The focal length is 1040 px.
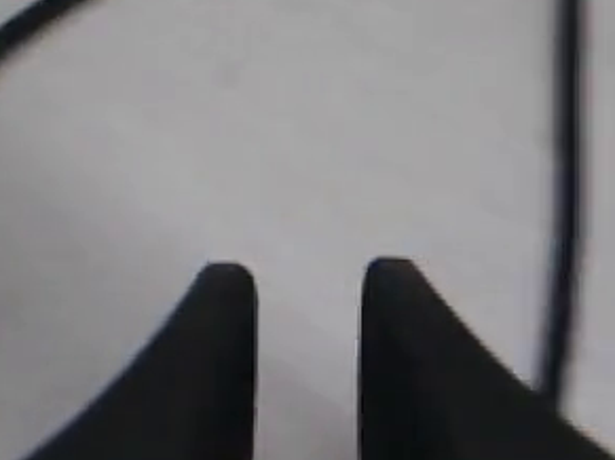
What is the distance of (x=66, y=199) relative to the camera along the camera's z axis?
0.924ft

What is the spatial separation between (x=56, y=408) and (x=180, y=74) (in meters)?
0.09

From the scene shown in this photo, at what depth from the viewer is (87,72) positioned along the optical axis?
0.29 metres

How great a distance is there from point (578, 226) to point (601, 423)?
0.05 m

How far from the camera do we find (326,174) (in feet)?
0.92

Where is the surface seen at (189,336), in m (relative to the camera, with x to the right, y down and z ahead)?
(-0.011, 0.010, 0.097)

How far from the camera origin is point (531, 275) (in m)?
0.27

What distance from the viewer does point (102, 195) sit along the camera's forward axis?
0.28 meters

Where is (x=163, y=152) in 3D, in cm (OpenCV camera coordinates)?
(-3.9, -2.1, 28.3)

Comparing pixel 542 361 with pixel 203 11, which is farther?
pixel 203 11

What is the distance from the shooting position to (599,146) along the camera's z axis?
0.28m

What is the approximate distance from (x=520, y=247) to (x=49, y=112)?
13.3 centimetres

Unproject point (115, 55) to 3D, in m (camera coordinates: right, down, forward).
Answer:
(-0.054, -0.049, 0.288)

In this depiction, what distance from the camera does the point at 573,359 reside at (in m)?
0.27

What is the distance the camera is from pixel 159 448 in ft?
0.26

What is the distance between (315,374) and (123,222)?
0.07 m

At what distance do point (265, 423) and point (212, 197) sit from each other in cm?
5.9

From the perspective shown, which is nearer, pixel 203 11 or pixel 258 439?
pixel 258 439

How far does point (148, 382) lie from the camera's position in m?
0.09
